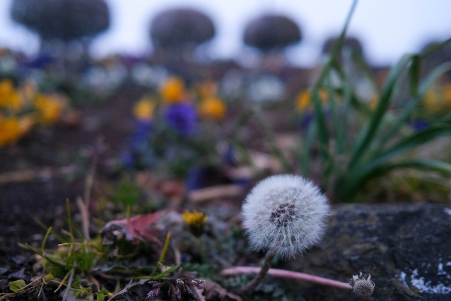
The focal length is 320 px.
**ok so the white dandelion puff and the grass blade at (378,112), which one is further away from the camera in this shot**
The grass blade.

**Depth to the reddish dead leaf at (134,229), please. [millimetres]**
181 mm.

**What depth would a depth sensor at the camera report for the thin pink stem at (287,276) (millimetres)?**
183 mm.

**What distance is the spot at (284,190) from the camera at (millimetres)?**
159 mm.

